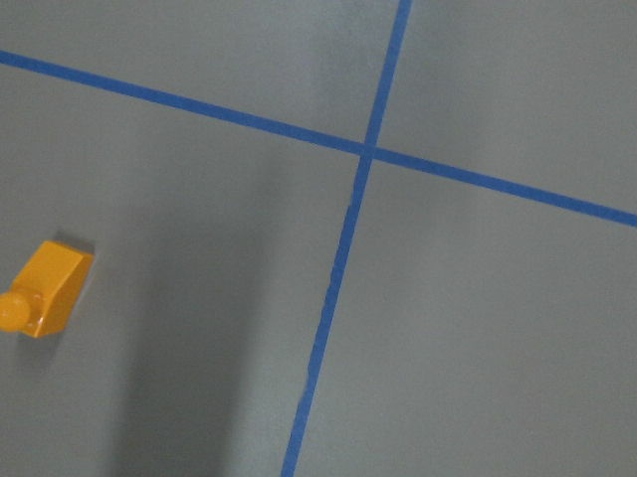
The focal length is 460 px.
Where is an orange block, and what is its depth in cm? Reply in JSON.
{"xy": [36, 307], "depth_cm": 31.4}
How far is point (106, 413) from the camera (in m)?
0.355
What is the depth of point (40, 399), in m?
0.354
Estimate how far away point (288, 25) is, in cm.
37.2
